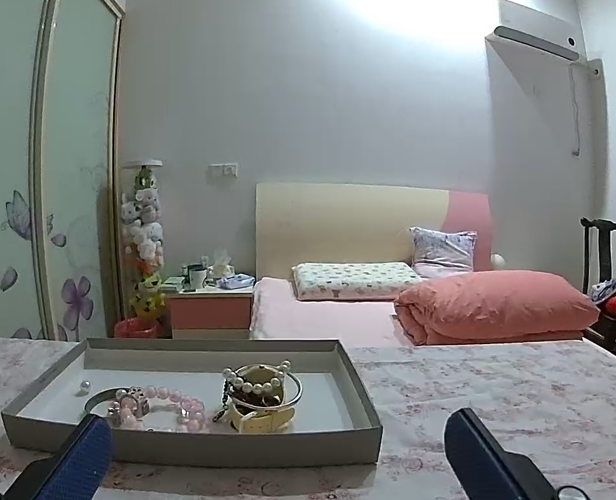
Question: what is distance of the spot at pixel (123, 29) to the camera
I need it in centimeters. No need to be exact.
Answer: The camera is 216 centimeters from the spot at pixel (123, 29).

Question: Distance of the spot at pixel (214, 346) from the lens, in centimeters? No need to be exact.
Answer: Maybe 47 centimeters.

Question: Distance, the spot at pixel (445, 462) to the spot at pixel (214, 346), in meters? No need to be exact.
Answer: Approximately 0.30 meters.

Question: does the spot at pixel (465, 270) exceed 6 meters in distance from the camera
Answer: No.

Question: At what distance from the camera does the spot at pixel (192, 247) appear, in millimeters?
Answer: Somewhere near 2345 millimeters.

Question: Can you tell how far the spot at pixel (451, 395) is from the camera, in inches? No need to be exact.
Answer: I'd say 16 inches.

